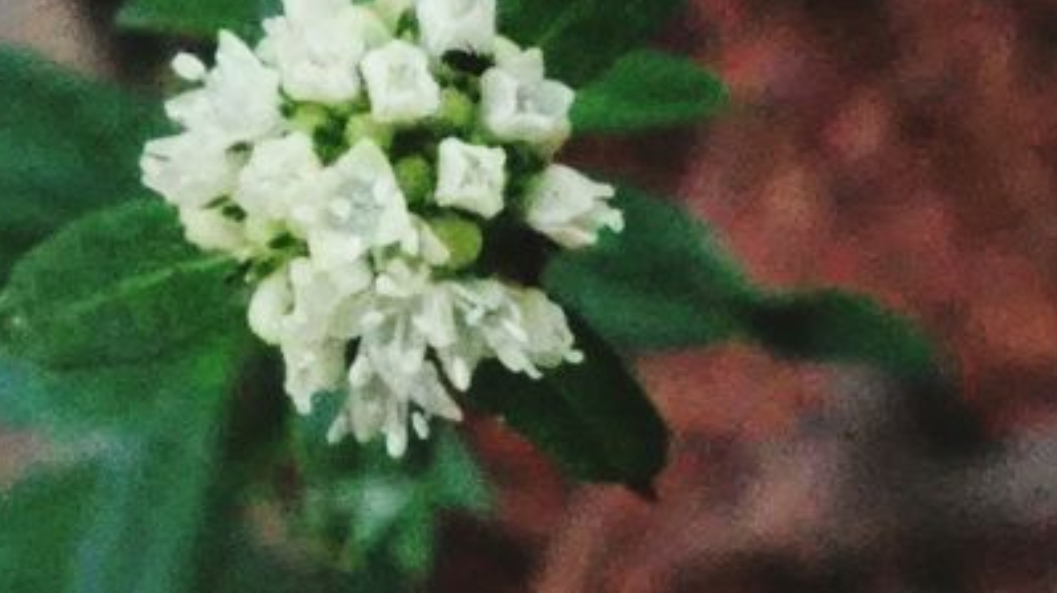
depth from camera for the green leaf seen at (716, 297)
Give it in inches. 7.1 in
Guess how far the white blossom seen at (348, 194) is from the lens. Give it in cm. 13.4 cm
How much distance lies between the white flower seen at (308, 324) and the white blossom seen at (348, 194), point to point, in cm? 0.6 cm
